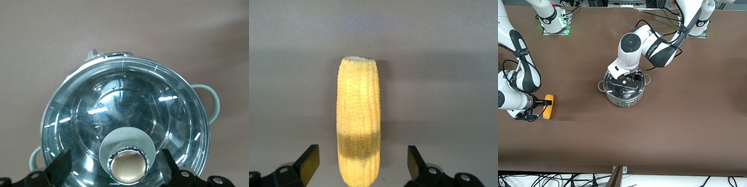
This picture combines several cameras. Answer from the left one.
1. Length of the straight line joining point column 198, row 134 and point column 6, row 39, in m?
About 0.402 m.
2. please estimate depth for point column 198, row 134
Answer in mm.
About 189 mm.
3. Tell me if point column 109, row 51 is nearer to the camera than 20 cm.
No.
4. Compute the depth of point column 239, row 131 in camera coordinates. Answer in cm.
About 37.1 cm.
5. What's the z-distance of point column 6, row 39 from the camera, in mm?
About 315 mm.
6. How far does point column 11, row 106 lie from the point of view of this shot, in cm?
About 33.6 cm.
